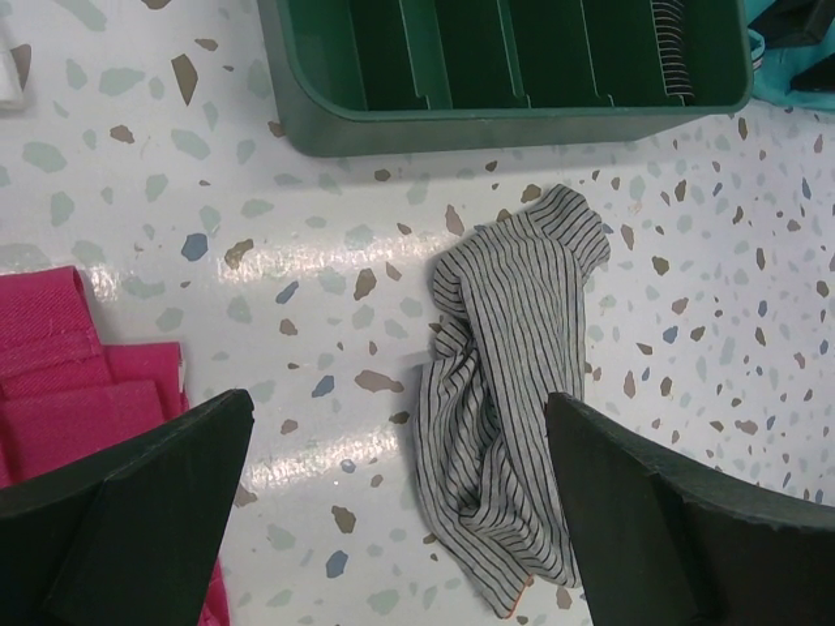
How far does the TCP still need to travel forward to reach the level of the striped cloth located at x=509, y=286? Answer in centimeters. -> About 14.4 centimeters
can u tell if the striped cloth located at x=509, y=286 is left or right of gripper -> Right
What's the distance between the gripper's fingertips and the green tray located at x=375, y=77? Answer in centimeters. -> About 21.8 centimeters
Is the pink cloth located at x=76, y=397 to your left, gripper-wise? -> Yes
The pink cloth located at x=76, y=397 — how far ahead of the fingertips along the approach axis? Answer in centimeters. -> About 4.2 centimeters
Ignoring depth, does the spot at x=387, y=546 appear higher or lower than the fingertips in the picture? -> Lower
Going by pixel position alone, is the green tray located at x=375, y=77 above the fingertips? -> Yes
